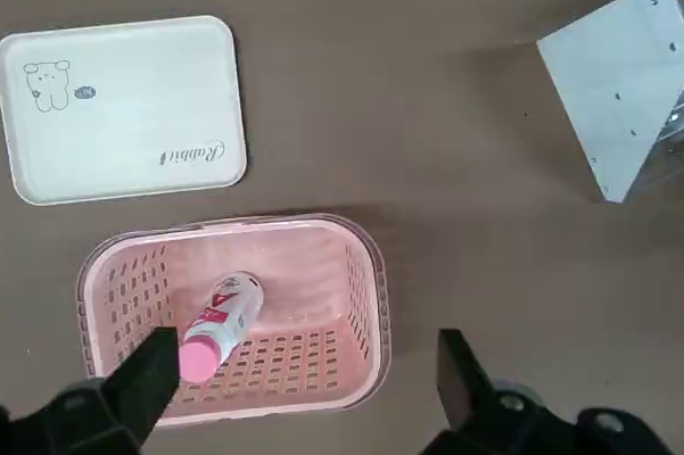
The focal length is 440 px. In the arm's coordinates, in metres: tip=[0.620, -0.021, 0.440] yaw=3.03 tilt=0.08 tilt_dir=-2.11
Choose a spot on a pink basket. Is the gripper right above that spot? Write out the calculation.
Pink basket: pixel (315, 350)
Where the gripper would land: (321, 228)
Gap right in the picture ≈ -0.011 m
Gap up in the picture ≈ -0.166 m
Picture right, in the arm's axes = (cos(yaw), sin(yaw)) = (cos(3.03), sin(3.03)) = (-0.994, 0.111)
Picture up, in the arm's axes = (-sin(yaw), cos(yaw)) = (-0.111, -0.994)
Move = gap right × picture right + gap up × picture up = -0.011 × (-0.994, 0.111) + (-0.166) × (-0.111, -0.994) = (0.029, 0.164) m
Goal = tip + move = (0.620, -0.021) + (0.029, 0.164) = (0.649, 0.143) m
Distance to move = √(0.029² + 0.164²) = 0.167 m
Lined up (within 0.02 m)? 0.167 ≥ 0.02, so no
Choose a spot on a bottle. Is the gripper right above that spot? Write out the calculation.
Bottle: pixel (220, 328)
Where the gripper would land: (321, 228)
Gap right in the picture ≈ -0.100 m
Gap up in the picture ≈ -0.097 m
Picture right, in the arm's axes = (cos(yaw), sin(yaw)) = (cos(3.03), sin(3.03)) = (-0.994, 0.111)
Picture up, in the arm's axes = (-sin(yaw), cos(yaw)) = (-0.111, -0.994)
Move = gap right × picture right + gap up × picture up = -0.100 × (-0.994, 0.111) + (-0.097) × (-0.111, -0.994) = (0.110, 0.085) m
Goal = tip + move = (0.620, -0.021) + (0.110, 0.085) = (0.730, 0.064) m
Distance to move = √(0.110² + 0.085²) = 0.139 m
Lined up (within 0.02 m)? 0.139 ≥ 0.02, so no
